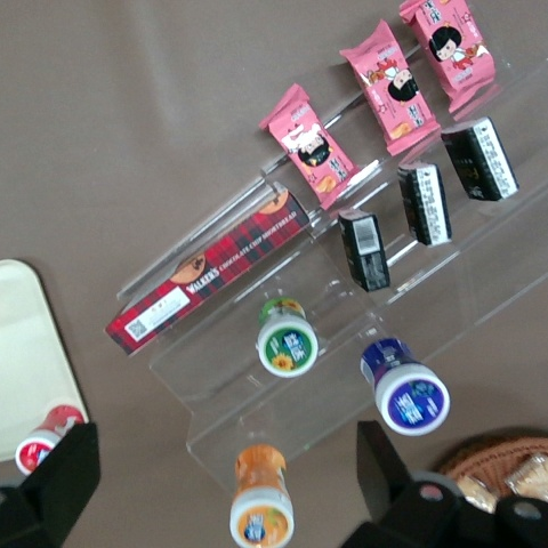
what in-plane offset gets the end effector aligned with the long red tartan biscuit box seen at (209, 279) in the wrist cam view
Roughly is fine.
42 mm to the left, 12 mm up

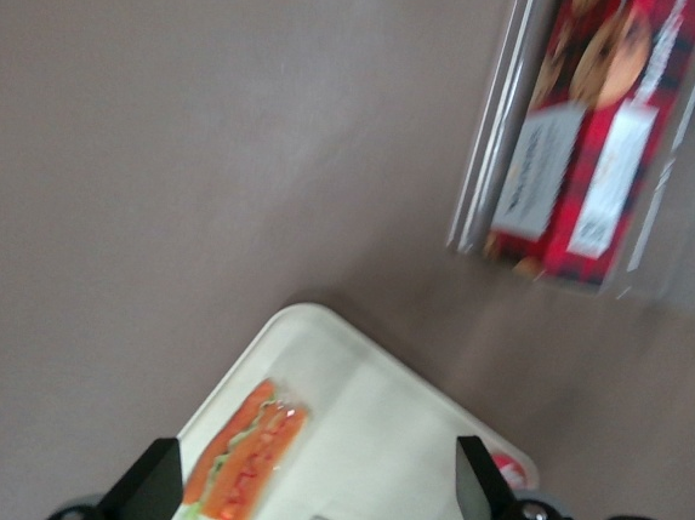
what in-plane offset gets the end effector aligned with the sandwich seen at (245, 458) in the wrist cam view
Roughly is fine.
63 mm to the left, 86 mm down

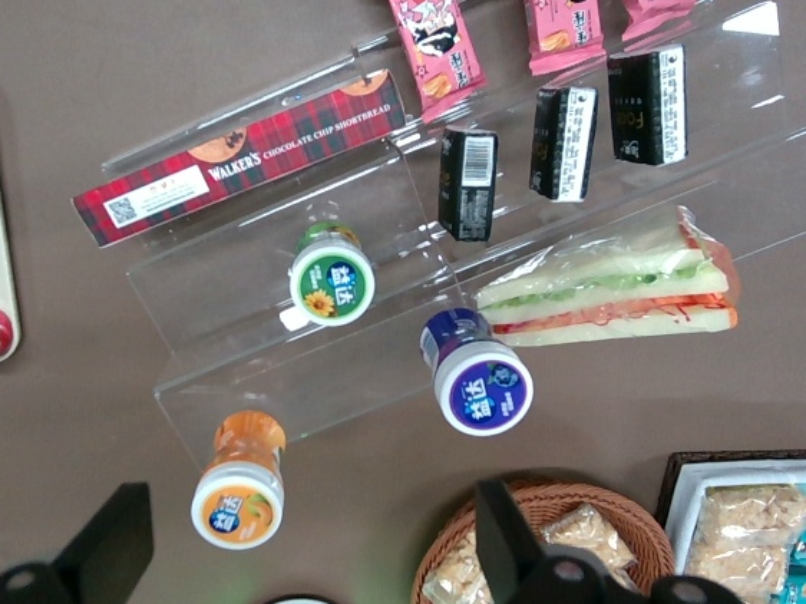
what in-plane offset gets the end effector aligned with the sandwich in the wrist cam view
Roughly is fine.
155 mm to the right, 39 mm up

